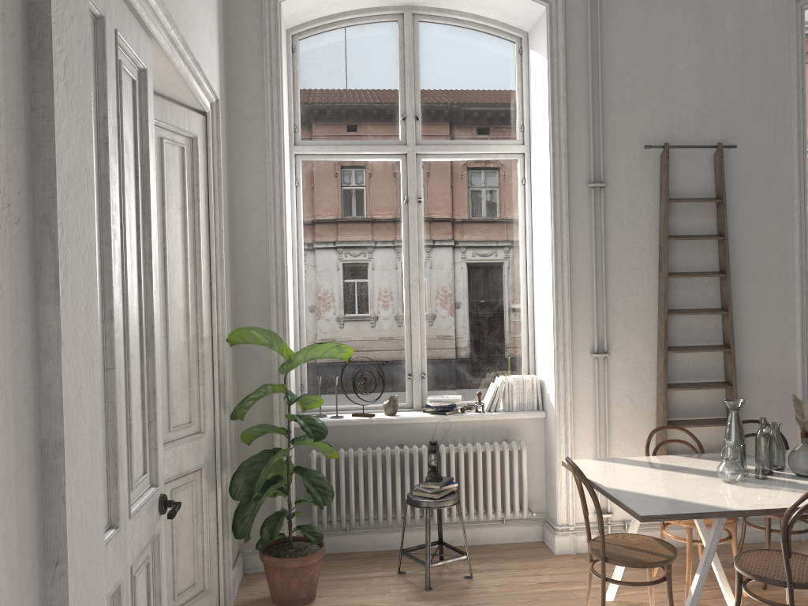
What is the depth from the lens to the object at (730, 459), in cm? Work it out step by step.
Edges: (724, 440), (741, 479)
True size parallel to the image plane ≈ 21.8 cm
Apparent size = √((741 − 724)² + (479 − 440)²) = 43 px
Focal length ≈ 700 px
Distance from the camera = focal length × true size ÷ apparent size = 700 × 21.8 ÷ 43 = 354.9 cm
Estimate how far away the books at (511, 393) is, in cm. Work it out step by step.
Edges: (511, 375), (509, 411)
True size parallel to the image plane ≈ 26.7 cm
Apparent size = √((511 − 509)² + (411 − 375)²) = 36 px
Distance from the camera = focal length × true size ÷ apparent size = 700 × 26.7 ÷ 36 = 519.2 cm
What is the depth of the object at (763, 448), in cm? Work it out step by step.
Edges: (763, 417), (762, 479)
True size parallel to the image plane ≈ 33.5 cm
Apparent size = √((763 − 762)² + (479 − 417)²) = 62 px
Distance from the camera = focal length × true size ÷ apparent size = 700 × 33.5 ÷ 62 = 378.2 cm
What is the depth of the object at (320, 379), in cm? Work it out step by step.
Edges: (317, 377), (323, 418)
True size parallel to the image plane ≈ 29.6 cm
Apparent size = √((323 − 317)² + (418 − 377)²) = 41 px
Distance from the camera = focal length × true size ÷ apparent size = 700 × 29.6 ÷ 41 = 505.4 cm
